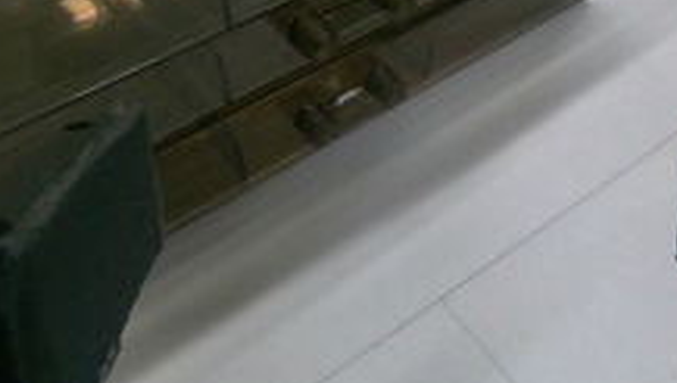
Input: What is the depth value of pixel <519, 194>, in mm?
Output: Depth: 205 millimetres.
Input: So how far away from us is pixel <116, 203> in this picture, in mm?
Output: Looks like 89 millimetres.
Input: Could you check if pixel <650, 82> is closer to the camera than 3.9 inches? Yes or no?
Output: No
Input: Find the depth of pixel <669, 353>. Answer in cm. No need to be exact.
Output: 18 centimetres or so.
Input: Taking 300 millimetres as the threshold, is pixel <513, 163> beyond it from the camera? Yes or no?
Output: No
